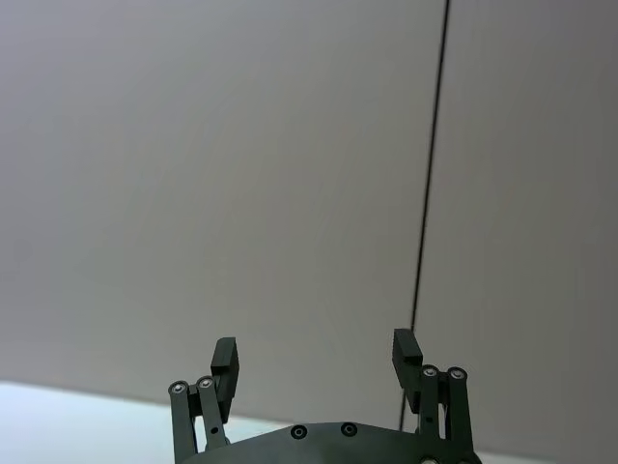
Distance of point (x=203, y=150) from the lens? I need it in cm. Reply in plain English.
Point (x=203, y=150) has a depth from the camera of 40.7 cm.
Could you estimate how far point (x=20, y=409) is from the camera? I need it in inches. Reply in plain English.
In this image, the depth of point (x=20, y=409) is roughly 18.0 in.
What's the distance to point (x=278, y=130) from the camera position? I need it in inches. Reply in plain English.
Looking through the camera, point (x=278, y=130) is about 15.3 in away.
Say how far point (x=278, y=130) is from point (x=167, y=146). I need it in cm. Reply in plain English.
The segment joining point (x=278, y=130) and point (x=167, y=146) has a length of 12.6 cm.
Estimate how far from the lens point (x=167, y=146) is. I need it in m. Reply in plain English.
The distance from the camera to point (x=167, y=146) is 0.414 m.
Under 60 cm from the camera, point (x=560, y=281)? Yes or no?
Yes.
